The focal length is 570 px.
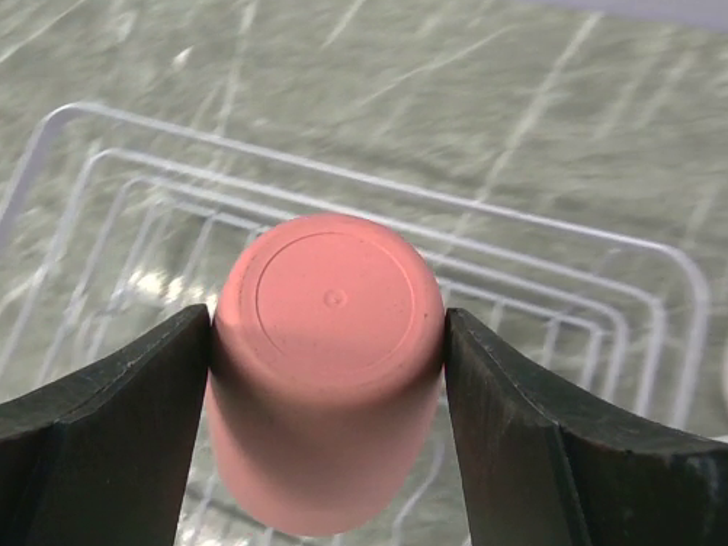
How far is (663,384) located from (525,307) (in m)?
0.082

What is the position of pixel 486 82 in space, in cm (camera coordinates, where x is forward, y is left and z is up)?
(36.7, -7.9, 12.4)

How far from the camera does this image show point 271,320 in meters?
0.137

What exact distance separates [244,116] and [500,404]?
34.1cm

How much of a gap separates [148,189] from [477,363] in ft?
1.108

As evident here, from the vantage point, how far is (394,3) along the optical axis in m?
0.392

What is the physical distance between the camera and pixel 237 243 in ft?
1.220

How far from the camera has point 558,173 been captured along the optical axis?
346 millimetres

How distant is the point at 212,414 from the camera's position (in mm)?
161

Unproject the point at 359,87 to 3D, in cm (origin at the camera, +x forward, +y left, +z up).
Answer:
(38.2, 0.3, 12.5)

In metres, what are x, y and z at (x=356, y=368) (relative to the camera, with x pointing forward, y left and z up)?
(0.134, 0.002, -0.022)

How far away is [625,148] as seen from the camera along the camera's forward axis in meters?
0.343

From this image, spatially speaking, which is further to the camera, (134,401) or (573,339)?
(573,339)

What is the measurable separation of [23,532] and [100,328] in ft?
1.107

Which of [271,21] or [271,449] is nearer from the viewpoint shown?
[271,449]

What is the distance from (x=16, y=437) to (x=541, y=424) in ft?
0.212

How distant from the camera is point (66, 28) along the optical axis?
1.436 feet

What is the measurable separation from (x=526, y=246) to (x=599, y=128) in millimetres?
87

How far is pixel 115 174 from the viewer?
400mm

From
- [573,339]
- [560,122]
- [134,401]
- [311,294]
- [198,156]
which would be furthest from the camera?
[198,156]

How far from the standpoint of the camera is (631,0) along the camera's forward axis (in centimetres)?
35.4

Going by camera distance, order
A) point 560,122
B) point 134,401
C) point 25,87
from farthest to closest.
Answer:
point 25,87 > point 560,122 > point 134,401
